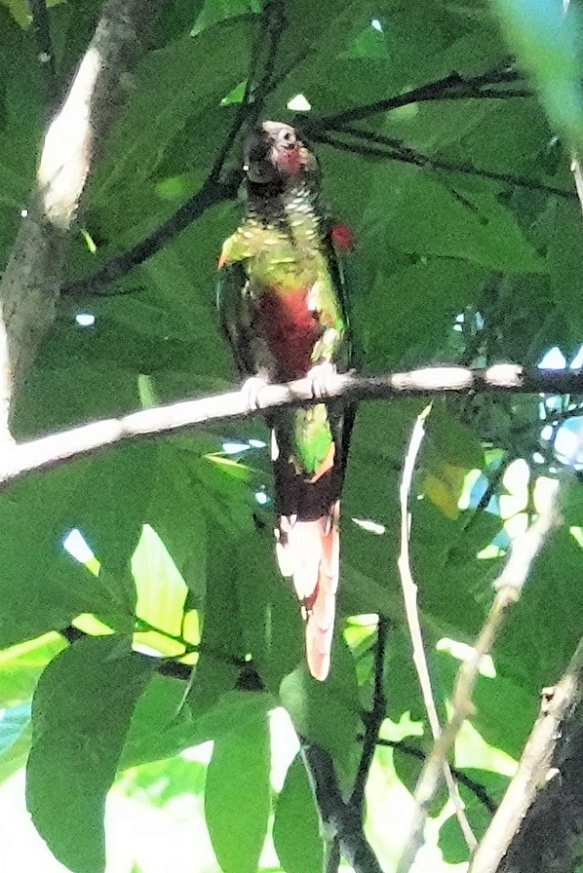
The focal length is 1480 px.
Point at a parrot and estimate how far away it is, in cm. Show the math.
Pixel: (295, 347)
Endpoints: (272, 121), (323, 678)
Size in pixels = √((323 − 272)² + (678 − 121)²) = 559 px
Real size ≈ 16.4 cm
Depth = focal length × real size ÷ size in pixels = 1480 × 16.4 ÷ 559 = 43.4 cm
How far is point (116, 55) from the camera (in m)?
0.366
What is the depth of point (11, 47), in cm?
42.1
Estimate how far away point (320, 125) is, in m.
0.411
